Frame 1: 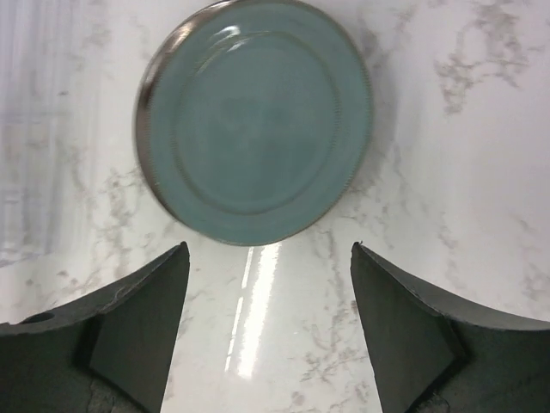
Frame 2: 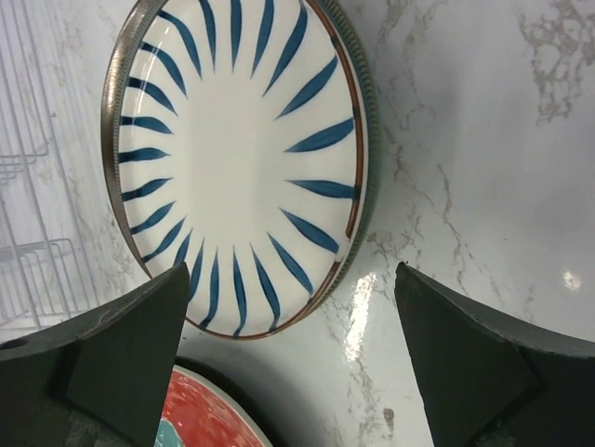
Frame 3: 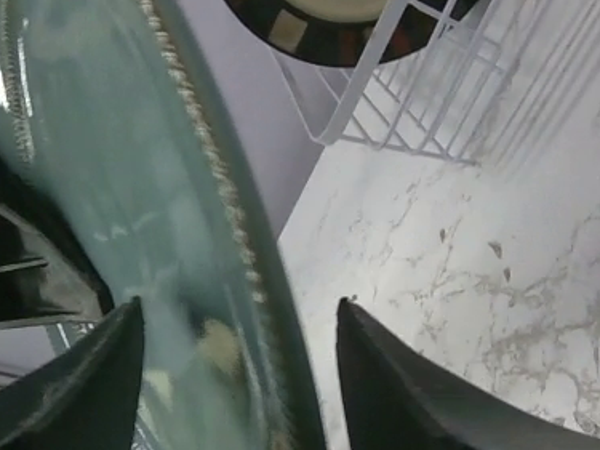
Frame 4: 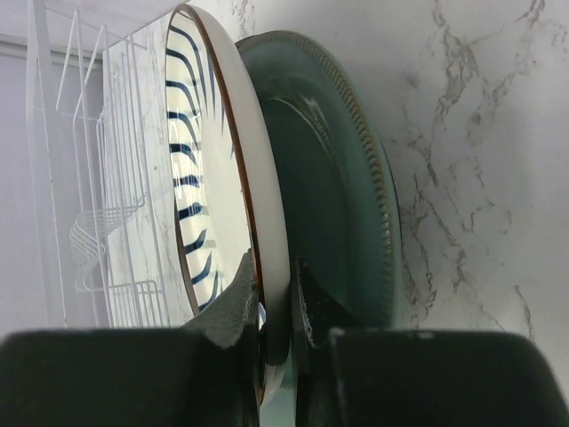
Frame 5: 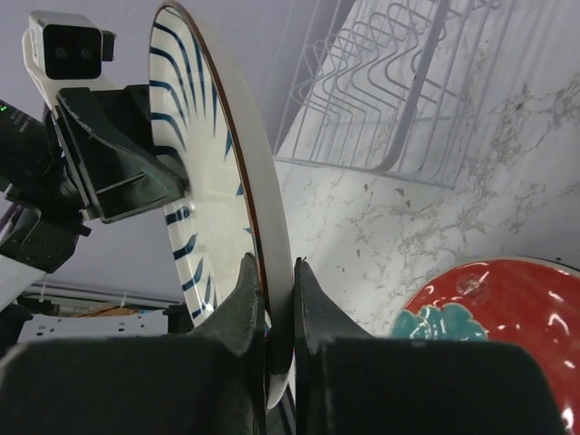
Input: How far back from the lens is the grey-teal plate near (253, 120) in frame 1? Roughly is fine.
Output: around 31 cm
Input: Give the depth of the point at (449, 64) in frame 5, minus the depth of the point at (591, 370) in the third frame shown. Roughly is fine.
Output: 8 cm
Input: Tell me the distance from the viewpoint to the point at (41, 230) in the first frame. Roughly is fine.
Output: around 43 cm
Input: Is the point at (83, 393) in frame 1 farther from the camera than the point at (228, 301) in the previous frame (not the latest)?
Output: nope
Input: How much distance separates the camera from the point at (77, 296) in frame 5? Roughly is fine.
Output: around 84 cm
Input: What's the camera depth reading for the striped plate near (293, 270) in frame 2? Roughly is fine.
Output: around 19 cm
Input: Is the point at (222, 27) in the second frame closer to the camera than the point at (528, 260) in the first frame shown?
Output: yep
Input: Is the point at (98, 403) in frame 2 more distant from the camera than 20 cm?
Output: nope
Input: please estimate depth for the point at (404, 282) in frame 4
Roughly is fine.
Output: around 17 cm
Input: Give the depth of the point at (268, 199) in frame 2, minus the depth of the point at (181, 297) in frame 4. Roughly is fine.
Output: -20 cm
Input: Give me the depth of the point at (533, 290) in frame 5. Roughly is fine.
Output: around 23 cm
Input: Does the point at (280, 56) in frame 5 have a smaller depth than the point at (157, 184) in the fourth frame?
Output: nope
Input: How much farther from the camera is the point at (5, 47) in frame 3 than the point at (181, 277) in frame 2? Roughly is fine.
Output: 4 cm
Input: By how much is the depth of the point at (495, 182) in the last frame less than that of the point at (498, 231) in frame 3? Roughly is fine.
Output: 8 cm
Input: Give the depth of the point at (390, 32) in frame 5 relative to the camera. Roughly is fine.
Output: around 48 cm
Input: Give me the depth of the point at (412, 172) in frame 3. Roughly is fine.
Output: around 51 cm
